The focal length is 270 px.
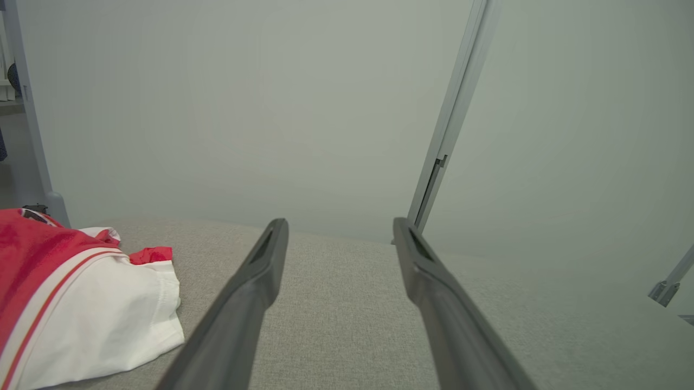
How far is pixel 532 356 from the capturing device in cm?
28.9

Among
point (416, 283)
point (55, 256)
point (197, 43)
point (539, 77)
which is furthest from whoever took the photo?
point (539, 77)

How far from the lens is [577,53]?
0.615 meters

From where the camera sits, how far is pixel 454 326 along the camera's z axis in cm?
6.2

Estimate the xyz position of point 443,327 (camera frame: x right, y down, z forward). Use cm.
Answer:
(2.3, 2.9, 6.3)

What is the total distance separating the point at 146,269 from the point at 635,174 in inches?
45.33

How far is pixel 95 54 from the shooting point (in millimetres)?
543

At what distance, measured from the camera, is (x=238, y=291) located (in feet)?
0.235

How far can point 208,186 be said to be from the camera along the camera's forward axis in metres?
0.684

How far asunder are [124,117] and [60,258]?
0.539 meters

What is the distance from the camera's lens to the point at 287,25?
1.831ft

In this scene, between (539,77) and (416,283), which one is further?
(539,77)

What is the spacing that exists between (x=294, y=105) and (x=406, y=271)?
24.17 inches

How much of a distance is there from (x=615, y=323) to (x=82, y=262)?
668 millimetres

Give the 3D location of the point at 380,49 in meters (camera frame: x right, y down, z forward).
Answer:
(0.074, -0.353, 0.591)

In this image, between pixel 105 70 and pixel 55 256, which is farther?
pixel 105 70

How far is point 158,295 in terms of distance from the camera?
0.788ft

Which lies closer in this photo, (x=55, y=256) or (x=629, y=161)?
(x=55, y=256)

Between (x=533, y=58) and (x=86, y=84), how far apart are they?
1039 millimetres

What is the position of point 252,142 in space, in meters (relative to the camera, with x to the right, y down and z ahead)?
(-0.233, -0.157, 0.649)

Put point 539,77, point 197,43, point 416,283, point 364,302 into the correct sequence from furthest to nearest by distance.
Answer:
point 539,77 → point 197,43 → point 364,302 → point 416,283

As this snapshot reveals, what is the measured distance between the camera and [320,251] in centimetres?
42.2

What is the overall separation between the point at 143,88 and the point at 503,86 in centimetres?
84.9
